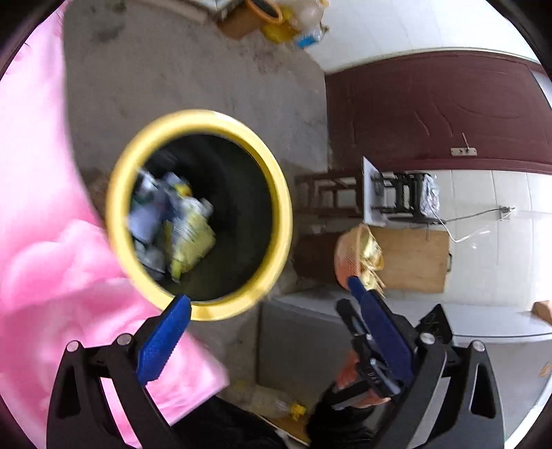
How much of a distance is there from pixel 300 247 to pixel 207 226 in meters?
0.820

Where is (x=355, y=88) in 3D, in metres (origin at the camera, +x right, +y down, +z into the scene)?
(0.636, -1.175, 1.323)

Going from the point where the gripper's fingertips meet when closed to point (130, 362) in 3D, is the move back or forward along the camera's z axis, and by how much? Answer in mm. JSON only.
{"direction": "back", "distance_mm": 78}

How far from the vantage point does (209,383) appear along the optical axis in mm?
173

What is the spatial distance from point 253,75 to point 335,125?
797mm

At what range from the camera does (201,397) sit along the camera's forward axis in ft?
0.545

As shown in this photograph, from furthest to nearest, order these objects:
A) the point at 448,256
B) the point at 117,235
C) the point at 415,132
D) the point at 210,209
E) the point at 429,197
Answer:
the point at 415,132
the point at 448,256
the point at 429,197
the point at 210,209
the point at 117,235

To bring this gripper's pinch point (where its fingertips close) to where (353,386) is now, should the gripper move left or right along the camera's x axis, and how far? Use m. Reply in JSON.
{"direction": "right", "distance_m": 0.107}

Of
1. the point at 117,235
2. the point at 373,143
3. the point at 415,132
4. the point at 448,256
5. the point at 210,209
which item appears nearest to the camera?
the point at 117,235

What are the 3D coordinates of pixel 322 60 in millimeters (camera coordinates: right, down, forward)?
(402, -1530, 1356)

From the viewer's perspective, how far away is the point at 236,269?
1.140 feet

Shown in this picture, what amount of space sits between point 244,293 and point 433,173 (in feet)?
4.137

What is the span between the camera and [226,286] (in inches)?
12.19

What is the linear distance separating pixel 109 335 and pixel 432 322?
340mm

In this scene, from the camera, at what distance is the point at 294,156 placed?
3.826 ft

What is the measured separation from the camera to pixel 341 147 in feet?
4.634

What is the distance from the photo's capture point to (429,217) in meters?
0.758

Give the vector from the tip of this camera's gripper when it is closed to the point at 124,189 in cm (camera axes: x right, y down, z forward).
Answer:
(-14.4, -7.8, 3.0)

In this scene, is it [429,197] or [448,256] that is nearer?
[429,197]

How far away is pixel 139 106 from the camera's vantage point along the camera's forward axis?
515 mm

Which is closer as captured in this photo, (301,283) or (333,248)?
(333,248)

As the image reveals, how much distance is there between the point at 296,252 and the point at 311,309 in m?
0.380

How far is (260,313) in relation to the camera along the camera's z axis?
3.351ft

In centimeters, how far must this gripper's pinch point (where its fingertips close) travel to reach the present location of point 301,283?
115.1

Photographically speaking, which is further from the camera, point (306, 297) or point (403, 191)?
point (306, 297)

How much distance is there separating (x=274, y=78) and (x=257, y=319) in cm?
137.8

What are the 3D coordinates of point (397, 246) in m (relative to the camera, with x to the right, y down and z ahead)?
(0.668, 0.061, 1.030)
